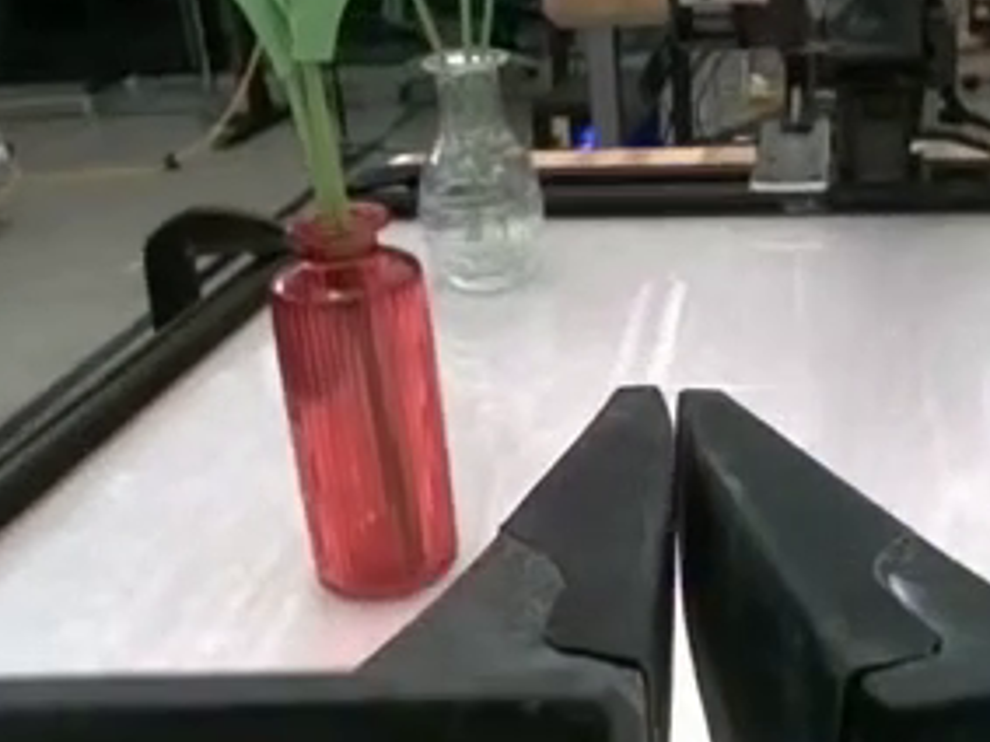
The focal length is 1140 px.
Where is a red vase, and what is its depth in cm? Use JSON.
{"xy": [365, 432], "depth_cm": 38.1}
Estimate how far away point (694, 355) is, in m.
0.567
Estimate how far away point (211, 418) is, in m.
0.550
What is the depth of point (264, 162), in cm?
429.8
